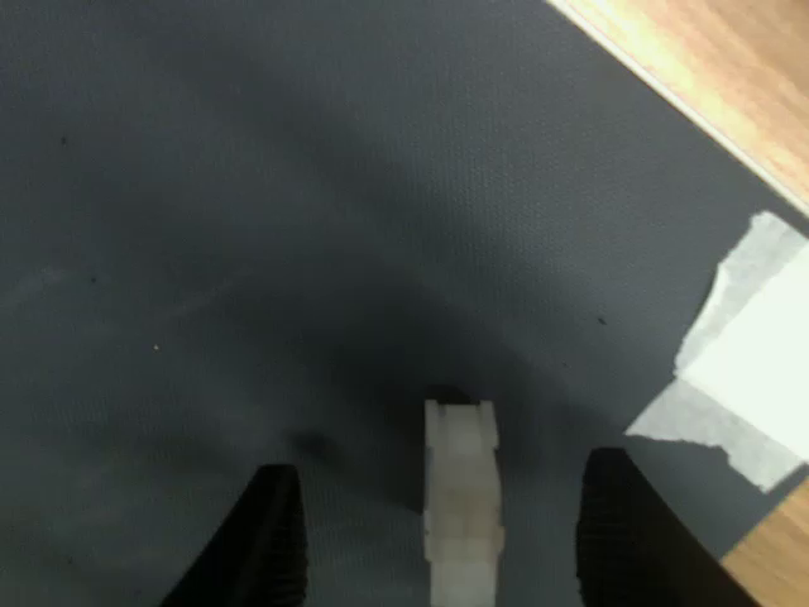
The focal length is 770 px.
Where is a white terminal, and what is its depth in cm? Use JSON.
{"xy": [464, 534], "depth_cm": 11.5}
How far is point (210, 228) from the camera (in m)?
0.124
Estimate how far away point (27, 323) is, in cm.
12.9
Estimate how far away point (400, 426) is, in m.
0.137
